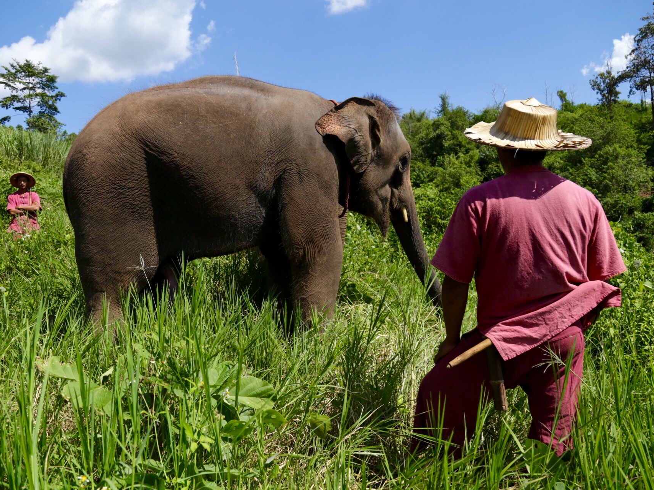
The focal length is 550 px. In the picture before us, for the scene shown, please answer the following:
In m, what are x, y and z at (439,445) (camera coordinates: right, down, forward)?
(0.44, 0.79, 2.18)

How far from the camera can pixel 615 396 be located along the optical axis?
2197 mm

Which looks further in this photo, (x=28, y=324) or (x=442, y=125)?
(x=442, y=125)

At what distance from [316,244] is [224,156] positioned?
897 mm

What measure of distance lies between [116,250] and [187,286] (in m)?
1.21

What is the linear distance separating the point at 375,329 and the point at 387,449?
1.32 m

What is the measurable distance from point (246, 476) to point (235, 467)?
0.10 meters

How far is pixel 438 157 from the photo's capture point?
15.6 metres

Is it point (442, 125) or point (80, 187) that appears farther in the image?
point (442, 125)

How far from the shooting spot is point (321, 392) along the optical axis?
289cm

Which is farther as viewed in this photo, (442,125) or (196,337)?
(442,125)

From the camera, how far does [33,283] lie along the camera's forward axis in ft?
14.8

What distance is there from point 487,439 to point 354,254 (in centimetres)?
323

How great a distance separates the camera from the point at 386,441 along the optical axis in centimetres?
291

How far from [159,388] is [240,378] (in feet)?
1.14

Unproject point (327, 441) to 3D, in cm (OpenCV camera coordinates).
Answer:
(0, 103, 286)

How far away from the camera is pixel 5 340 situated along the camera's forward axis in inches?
106

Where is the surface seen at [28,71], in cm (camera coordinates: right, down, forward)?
(-2820, -1638, 5090)

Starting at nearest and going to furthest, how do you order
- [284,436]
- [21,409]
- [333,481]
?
[21,409] < [333,481] < [284,436]

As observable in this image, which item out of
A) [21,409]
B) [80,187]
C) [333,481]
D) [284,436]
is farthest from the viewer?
[80,187]

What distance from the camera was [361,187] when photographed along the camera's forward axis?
14.4ft

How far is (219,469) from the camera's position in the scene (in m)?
2.04

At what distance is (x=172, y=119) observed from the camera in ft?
11.5
